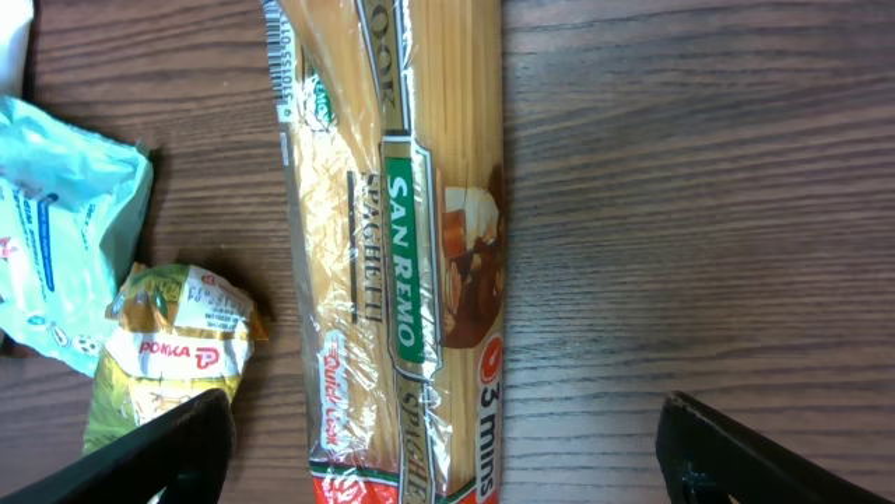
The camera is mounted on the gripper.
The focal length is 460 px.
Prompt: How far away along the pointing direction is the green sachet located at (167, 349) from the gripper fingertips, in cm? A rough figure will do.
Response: The remaining forward travel before the fingers are even with the green sachet located at (167, 349) is 7 cm.

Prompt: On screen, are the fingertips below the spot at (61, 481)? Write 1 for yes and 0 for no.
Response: 0.

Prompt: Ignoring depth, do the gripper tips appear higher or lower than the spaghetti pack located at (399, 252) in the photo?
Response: In the photo, the gripper tips appear lower than the spaghetti pack located at (399, 252).

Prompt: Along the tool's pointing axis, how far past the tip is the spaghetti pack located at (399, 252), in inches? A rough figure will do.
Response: The gripper's remaining advance to be level with the spaghetti pack located at (399, 252) is 2 in.

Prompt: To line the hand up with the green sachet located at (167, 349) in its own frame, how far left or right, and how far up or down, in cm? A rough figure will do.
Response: To line the gripper up with the green sachet located at (167, 349) in its own frame, it should move 11 cm left and 4 cm down.

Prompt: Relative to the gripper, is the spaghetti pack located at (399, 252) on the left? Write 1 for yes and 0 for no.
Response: 1

